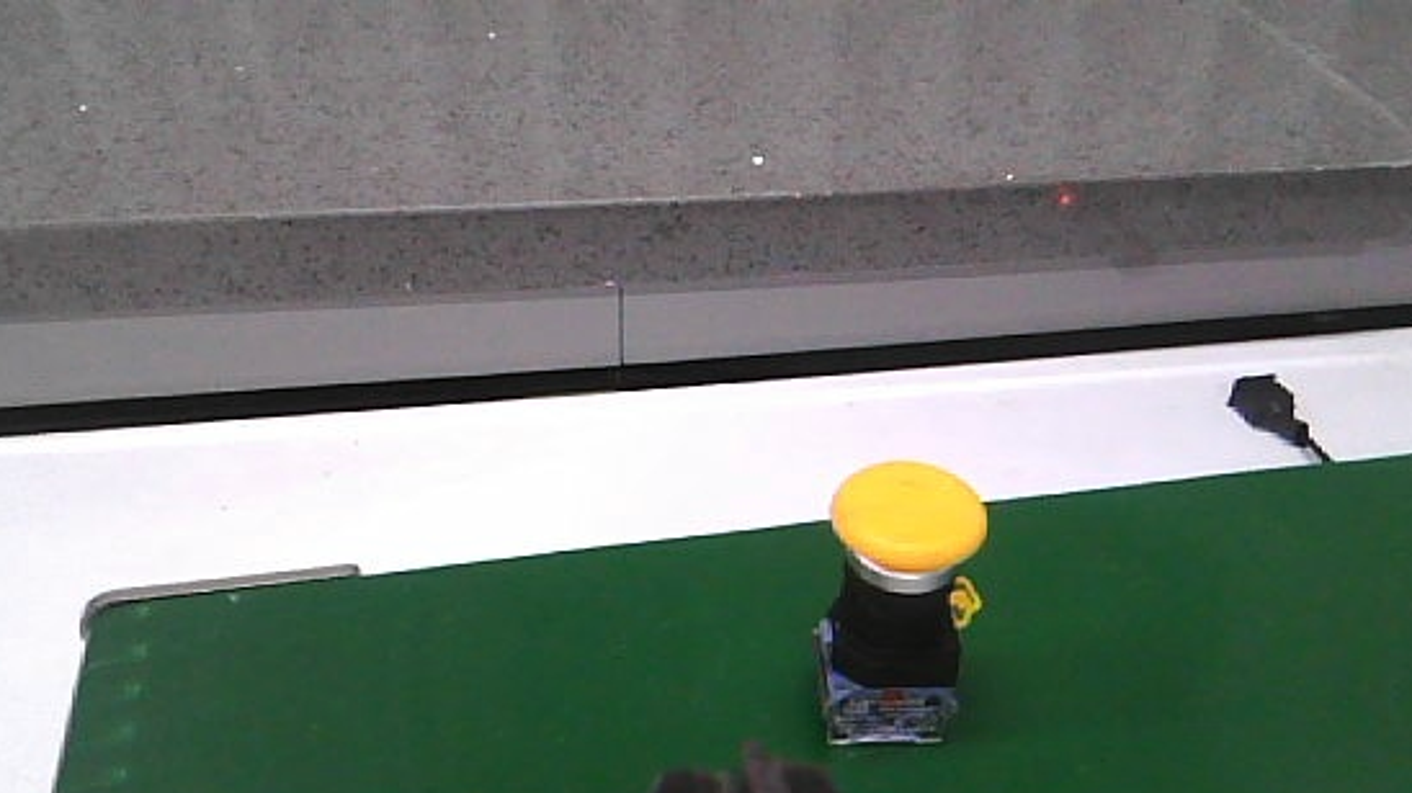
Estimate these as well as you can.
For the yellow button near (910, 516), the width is 4 cm.
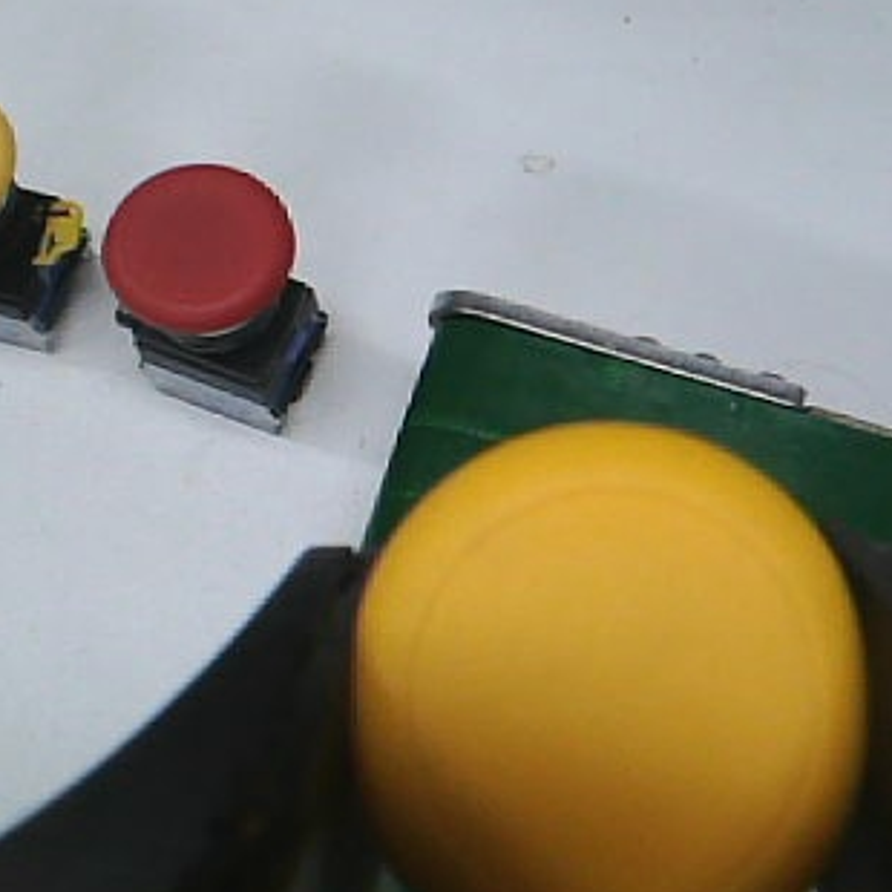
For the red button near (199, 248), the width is 4 cm.
